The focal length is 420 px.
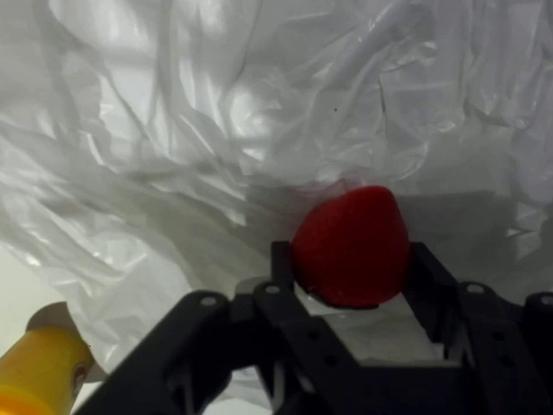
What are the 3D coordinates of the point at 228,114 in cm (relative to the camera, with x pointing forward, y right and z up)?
(15.8, -1.8, 3.5)

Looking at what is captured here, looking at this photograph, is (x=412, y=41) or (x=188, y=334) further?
(x=412, y=41)

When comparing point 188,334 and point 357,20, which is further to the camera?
point 357,20

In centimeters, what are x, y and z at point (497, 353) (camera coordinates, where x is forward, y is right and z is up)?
(9.1, 4.7, -3.1)

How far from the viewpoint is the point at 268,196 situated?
161mm

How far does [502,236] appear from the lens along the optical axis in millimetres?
177

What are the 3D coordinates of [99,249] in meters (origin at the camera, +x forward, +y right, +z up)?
(0.139, -0.058, -0.014)

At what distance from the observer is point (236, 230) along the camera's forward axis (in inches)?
6.27

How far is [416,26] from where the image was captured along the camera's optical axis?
0.483 ft

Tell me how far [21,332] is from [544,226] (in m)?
0.248

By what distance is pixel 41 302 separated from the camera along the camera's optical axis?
204 mm

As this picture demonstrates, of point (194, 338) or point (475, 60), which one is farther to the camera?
point (475, 60)

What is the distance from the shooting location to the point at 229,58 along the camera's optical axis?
0.491 ft

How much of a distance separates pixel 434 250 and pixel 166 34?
134mm

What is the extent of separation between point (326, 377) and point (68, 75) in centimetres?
12.2

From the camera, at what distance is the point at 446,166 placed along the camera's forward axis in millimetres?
165

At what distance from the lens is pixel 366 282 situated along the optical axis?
0.149 m

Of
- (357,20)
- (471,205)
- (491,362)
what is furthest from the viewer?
(471,205)

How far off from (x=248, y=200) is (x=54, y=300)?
11.7cm

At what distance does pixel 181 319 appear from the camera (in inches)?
4.27

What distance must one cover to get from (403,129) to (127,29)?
10.3 cm

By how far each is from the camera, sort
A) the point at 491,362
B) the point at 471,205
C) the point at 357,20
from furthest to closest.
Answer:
the point at 471,205 > the point at 357,20 > the point at 491,362

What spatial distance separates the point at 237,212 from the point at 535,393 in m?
0.107
